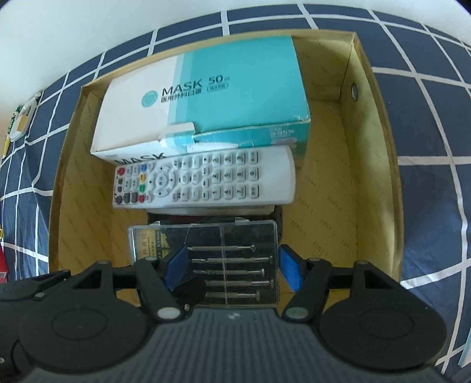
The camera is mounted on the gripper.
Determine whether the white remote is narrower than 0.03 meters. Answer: No.
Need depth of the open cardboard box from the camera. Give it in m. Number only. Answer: 0.155
